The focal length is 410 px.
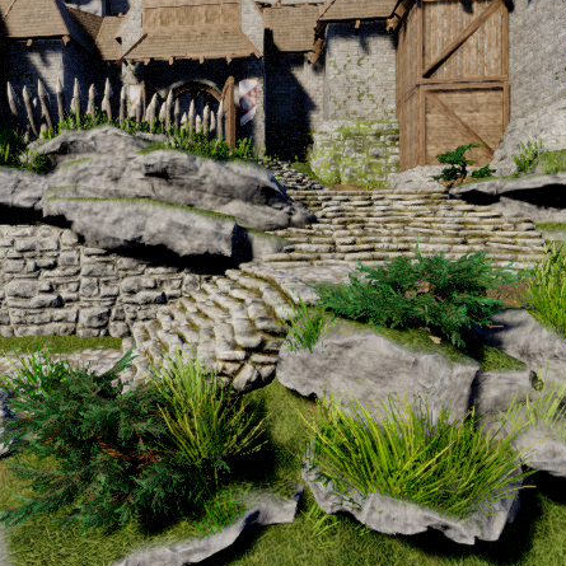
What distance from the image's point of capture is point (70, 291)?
987 centimetres

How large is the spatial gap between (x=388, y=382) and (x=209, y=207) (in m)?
7.47

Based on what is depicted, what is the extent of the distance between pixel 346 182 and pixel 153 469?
48.1 feet

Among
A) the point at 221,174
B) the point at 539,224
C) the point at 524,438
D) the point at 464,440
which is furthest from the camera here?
the point at 539,224

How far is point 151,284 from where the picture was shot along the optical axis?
401 inches

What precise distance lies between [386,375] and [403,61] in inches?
611

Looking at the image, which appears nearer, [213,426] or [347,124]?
[213,426]

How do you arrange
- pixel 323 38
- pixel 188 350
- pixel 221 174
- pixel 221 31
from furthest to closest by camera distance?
pixel 323 38 → pixel 221 31 → pixel 221 174 → pixel 188 350

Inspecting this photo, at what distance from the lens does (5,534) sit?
161 inches

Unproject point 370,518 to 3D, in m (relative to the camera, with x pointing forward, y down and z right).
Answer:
(3.70, 1.92, 0.70)

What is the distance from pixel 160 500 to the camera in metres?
3.98

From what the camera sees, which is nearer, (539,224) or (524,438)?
(524,438)

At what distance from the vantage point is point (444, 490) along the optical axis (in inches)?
139

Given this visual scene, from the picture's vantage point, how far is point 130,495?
12.6 ft

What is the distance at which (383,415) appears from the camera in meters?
4.34

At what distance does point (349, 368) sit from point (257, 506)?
5.48 feet

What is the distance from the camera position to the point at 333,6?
16.4m

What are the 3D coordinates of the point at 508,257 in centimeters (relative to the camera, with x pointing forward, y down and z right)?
(1013, -69, 532)

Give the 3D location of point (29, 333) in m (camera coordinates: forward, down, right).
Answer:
(9.74, 1.20, -6.23)

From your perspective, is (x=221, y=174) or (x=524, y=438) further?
(x=221, y=174)

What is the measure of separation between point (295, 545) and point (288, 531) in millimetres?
138

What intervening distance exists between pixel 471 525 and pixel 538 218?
32.7 feet

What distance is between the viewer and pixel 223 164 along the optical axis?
10.2 m
